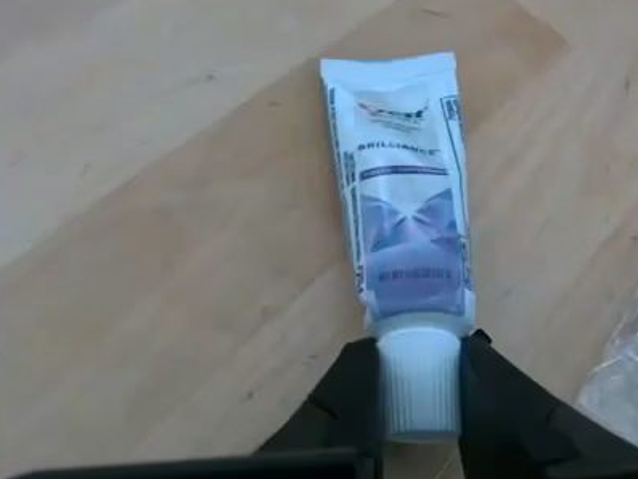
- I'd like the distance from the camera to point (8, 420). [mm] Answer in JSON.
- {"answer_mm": 93}
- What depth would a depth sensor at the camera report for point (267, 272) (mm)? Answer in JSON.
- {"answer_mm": 105}
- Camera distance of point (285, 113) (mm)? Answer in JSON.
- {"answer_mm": 120}
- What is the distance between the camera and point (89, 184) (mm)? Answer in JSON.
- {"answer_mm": 109}
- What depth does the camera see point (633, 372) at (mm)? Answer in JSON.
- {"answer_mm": 101}
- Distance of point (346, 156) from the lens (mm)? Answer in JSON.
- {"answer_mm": 109}
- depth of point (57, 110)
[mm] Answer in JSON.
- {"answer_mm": 116}
